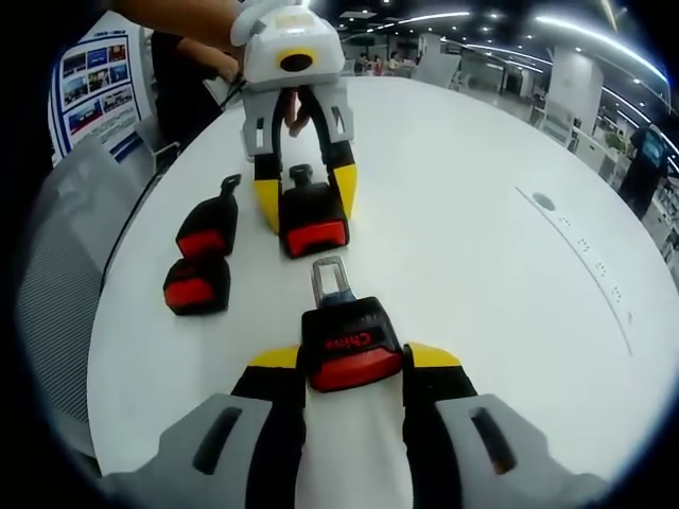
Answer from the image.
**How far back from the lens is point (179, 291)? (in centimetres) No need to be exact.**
The depth is 12 cm.

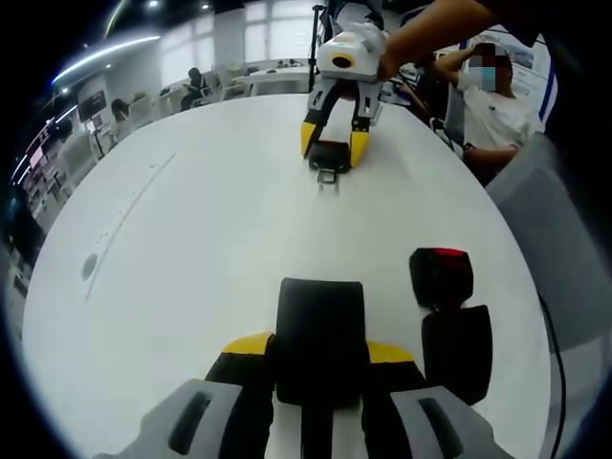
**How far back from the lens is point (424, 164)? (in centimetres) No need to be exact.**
The depth is 28 cm.

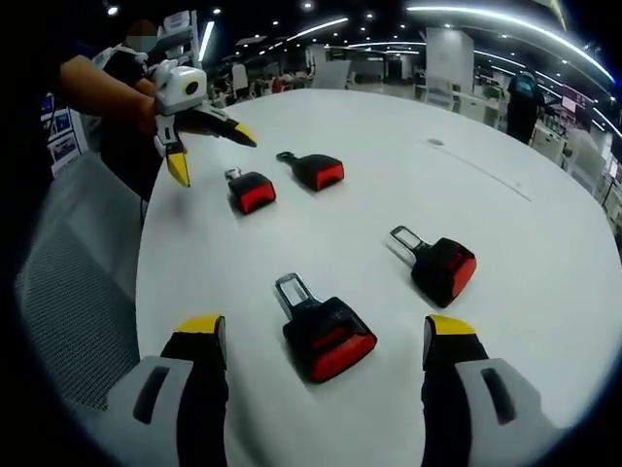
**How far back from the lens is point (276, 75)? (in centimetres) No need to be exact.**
The depth is 467 cm.

